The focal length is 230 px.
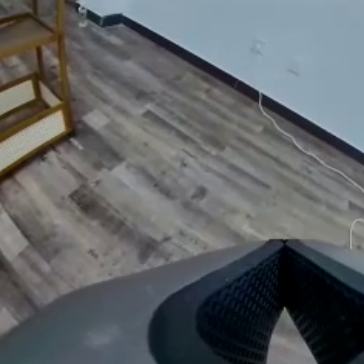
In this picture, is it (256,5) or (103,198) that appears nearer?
(103,198)

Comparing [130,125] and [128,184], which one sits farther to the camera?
[130,125]

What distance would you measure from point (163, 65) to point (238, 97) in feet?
1.837

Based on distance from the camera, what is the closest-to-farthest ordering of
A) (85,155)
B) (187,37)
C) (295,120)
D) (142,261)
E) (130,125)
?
(142,261) < (85,155) < (130,125) < (295,120) < (187,37)

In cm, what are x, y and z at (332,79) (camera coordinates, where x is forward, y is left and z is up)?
(103.2, -81.1, 56.7)

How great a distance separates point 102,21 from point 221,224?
1.775 meters

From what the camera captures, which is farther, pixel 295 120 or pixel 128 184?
pixel 295 120

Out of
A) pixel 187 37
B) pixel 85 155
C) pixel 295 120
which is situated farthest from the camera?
pixel 187 37

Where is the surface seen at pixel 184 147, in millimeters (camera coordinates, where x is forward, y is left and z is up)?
(1136, -7, 161)

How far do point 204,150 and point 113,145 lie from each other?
410 millimetres

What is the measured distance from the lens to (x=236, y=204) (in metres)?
0.990

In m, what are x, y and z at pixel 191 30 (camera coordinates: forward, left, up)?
(1.430, -0.001, 1.017)

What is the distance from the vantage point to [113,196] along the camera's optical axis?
0.951 metres

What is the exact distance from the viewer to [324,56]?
982mm

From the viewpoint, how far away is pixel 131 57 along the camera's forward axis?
1.525m

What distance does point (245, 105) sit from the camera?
1.403 metres

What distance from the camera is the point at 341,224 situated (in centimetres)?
96.0

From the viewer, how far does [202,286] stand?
0.259ft

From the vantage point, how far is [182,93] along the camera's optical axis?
137.8 cm

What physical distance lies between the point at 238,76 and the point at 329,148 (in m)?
0.781

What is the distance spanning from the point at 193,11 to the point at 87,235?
4.616 ft

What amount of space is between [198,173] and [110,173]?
361 mm

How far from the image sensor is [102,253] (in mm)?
829
